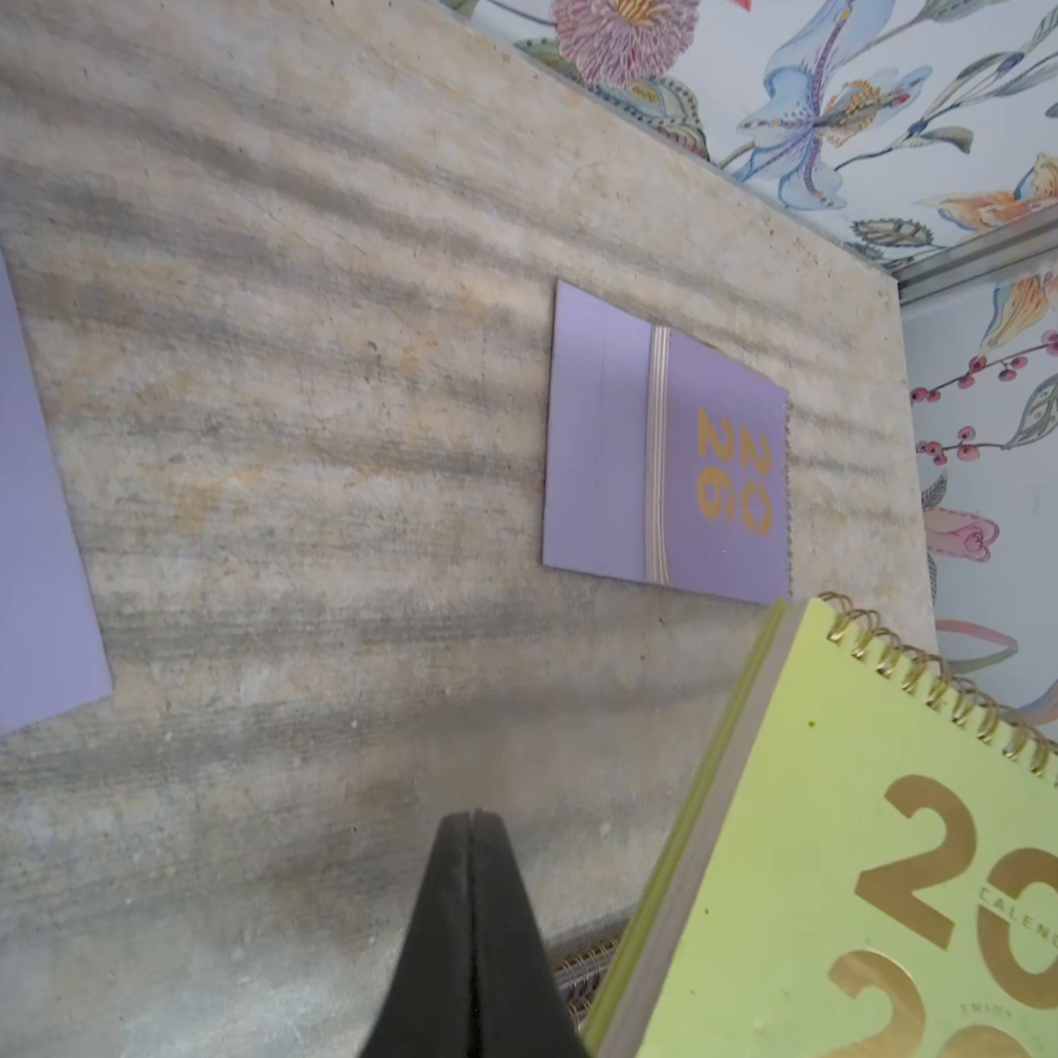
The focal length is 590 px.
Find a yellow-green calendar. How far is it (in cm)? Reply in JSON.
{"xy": [914, 890], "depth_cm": 15.2}
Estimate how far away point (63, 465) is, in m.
0.204
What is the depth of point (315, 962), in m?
0.228
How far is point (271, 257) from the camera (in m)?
0.252
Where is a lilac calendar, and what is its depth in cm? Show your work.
Pixel: (667, 424)
Opposite edges: (664, 585), (679, 333)
Apparent span = sqrt((679 - 664)^2 + (585 - 333)^2) = 252 px
True span ≈ 14.9 cm
Depth = focal length * true span / apparent span = 590 * 14.9 / 252 = 34.9 cm
